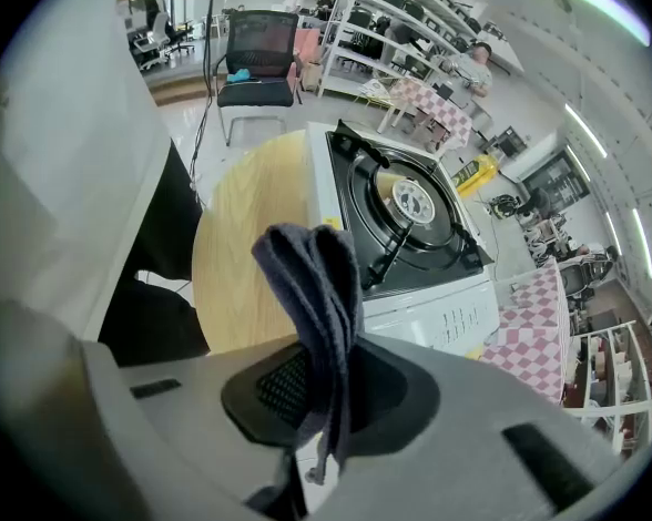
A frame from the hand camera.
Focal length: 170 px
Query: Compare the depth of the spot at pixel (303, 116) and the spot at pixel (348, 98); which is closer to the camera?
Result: The spot at pixel (303, 116)
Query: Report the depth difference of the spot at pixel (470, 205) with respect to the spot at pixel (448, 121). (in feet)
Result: 2.3 ft
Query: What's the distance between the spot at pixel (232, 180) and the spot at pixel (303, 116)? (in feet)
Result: 6.0 ft
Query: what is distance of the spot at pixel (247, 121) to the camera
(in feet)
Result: 4.0 ft
